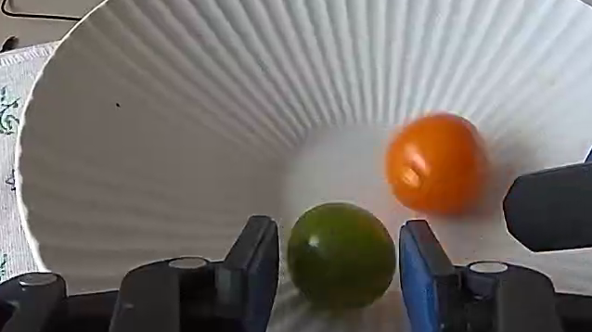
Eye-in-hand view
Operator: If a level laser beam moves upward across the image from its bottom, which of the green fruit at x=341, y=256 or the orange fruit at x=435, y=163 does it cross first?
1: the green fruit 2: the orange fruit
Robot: 1
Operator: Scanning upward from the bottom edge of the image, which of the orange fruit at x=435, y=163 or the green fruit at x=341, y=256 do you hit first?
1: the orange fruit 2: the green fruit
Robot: 2
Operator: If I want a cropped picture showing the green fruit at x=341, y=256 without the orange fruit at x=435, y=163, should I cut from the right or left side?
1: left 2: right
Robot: 2
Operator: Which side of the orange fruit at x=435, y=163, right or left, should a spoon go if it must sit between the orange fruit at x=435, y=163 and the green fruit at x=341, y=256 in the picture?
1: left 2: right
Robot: 1
